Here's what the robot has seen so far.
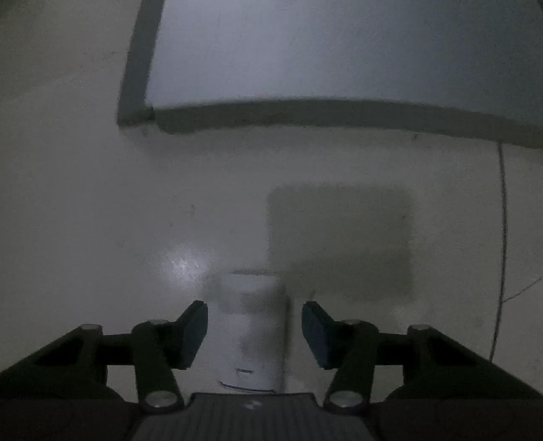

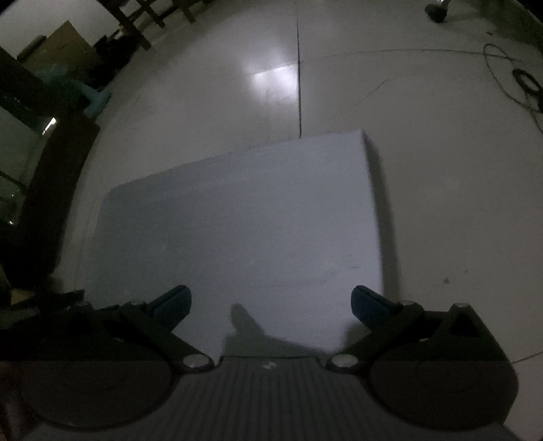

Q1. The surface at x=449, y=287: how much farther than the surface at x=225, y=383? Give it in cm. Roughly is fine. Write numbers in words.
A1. twenty-one centimetres

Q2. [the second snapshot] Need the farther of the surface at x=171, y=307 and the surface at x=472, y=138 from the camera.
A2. the surface at x=472, y=138

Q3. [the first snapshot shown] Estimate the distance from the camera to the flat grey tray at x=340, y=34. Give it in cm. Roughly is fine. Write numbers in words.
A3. nineteen centimetres

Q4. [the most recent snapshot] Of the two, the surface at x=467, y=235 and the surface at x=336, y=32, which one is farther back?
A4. the surface at x=336, y=32

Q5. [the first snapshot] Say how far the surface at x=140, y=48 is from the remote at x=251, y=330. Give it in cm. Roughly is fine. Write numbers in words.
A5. twenty-four centimetres

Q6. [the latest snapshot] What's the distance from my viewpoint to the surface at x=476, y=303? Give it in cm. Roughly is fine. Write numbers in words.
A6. twenty-three centimetres

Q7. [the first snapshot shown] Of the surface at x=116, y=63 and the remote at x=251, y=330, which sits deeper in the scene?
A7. the surface at x=116, y=63

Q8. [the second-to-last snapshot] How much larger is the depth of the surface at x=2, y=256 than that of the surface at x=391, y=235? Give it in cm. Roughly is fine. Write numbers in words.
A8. four centimetres

